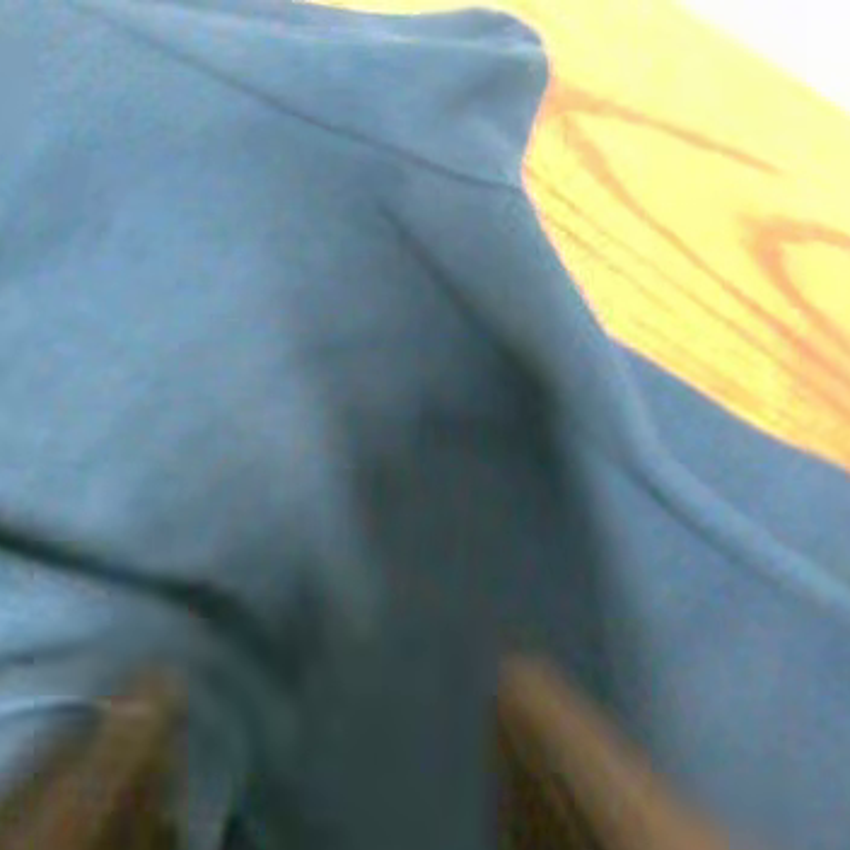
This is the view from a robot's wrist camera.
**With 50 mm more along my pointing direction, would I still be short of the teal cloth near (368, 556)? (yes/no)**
Yes

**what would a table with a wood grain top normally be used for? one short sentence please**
it's normally used for putting things on, like when eating or working.

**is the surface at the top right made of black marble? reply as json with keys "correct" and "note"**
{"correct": false, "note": "it's a yellowish surface with a wood grain pattern, not black marble"}

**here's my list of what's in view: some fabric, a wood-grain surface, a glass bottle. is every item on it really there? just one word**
no

